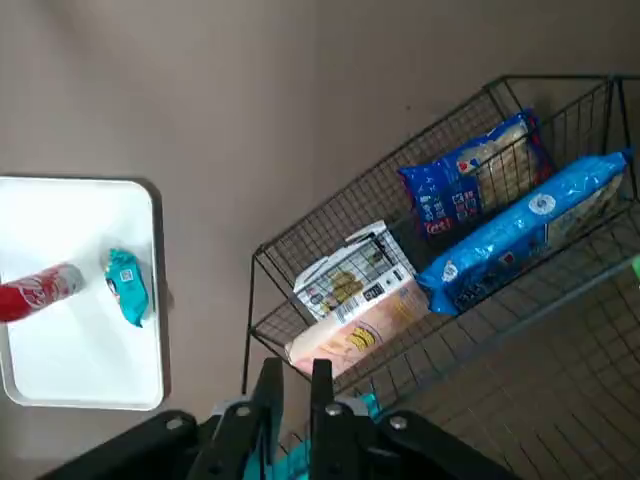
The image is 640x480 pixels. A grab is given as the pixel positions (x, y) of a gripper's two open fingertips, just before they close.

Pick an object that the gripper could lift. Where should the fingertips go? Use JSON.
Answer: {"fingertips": [[107, 288], [158, 279]]}

